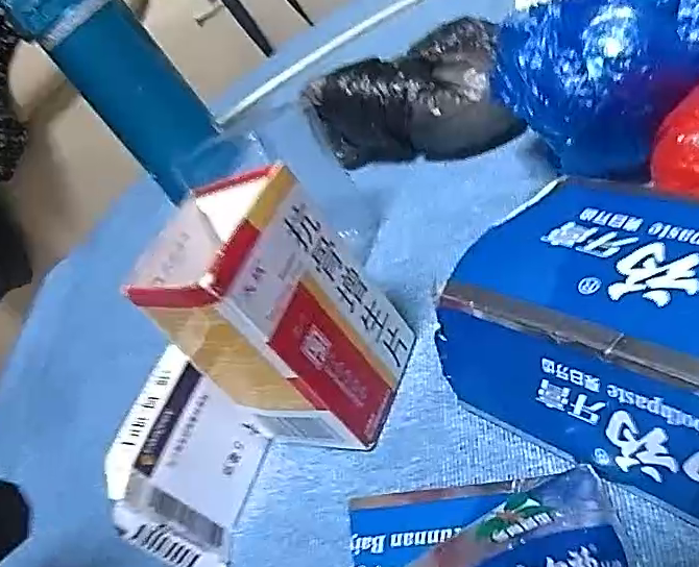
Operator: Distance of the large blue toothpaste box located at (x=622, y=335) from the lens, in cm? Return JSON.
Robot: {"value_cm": 12.6}
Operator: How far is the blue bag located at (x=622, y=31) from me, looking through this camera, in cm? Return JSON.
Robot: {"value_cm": 18.4}
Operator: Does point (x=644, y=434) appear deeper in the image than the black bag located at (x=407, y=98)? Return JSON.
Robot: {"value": false}
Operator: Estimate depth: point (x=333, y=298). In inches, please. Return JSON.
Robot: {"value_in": 7.4}
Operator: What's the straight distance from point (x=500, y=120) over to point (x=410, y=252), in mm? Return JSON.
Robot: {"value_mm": 74}
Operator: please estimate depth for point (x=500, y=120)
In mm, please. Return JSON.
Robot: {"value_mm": 276}
